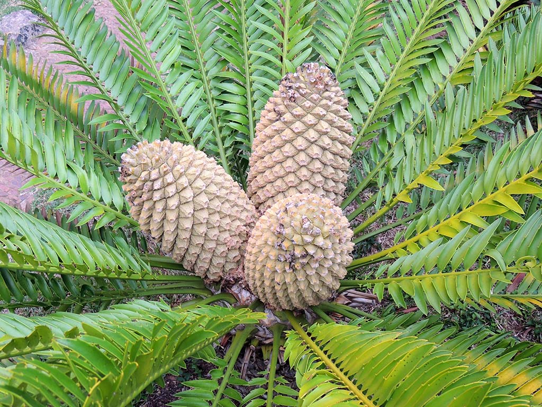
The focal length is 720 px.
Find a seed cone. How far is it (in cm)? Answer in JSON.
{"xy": [301, 139], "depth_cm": 157.8}
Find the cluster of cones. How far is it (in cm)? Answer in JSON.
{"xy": [274, 191], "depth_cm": 163.3}
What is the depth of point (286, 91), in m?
1.568
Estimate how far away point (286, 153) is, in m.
1.588
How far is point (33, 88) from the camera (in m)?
1.717
